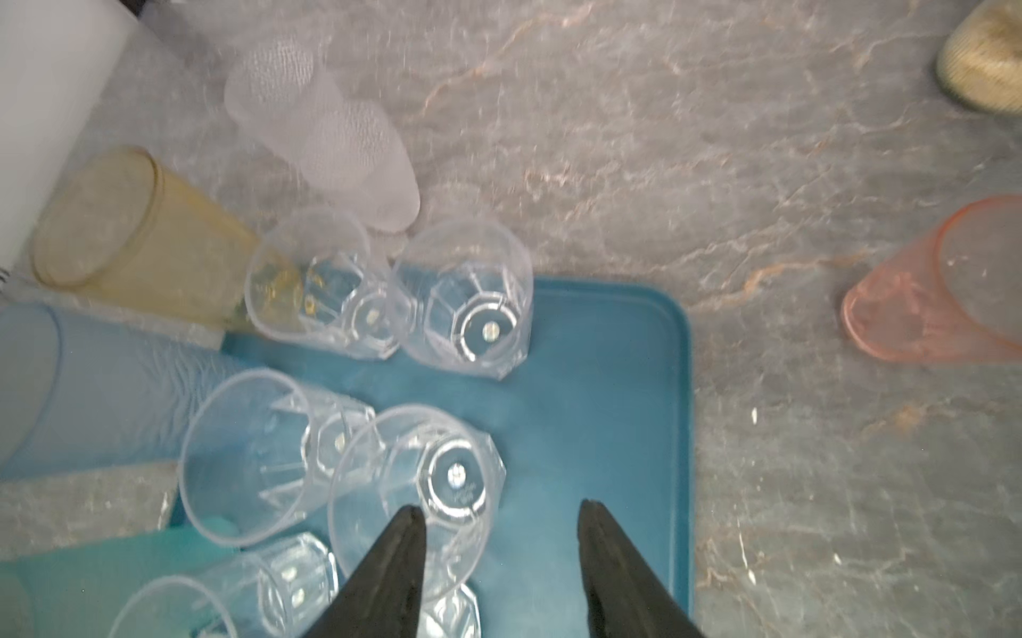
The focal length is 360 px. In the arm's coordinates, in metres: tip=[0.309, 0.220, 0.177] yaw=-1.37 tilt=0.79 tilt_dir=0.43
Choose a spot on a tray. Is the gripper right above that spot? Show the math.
Tray: pixel (587, 417)
Going straight down, the gripper lands at: (548, 465)
Offset right in the image ~ 0.027 m
Offset up in the image ~ 0.029 m
Image right, in the arm's axes = (cos(yaw), sin(yaw)) = (cos(-1.37), sin(-1.37)) = (0.199, -0.980)
Image up, in the arm's axes = (-sin(yaw), cos(yaw)) = (0.980, 0.199)
Move = offset right * image right + offset up * image up = 0.027 * (0.199, -0.980) + 0.029 * (0.980, 0.199) = (0.034, -0.021) m
Goal = tip + move = (0.309, 0.220) + (0.034, -0.021) = (0.343, 0.199) m
Length of the move = sqrt(0.034**2 + (-0.021)**2) = 0.040 m
Lined up (within 0.02 m)? 0.040 >= 0.02, so no
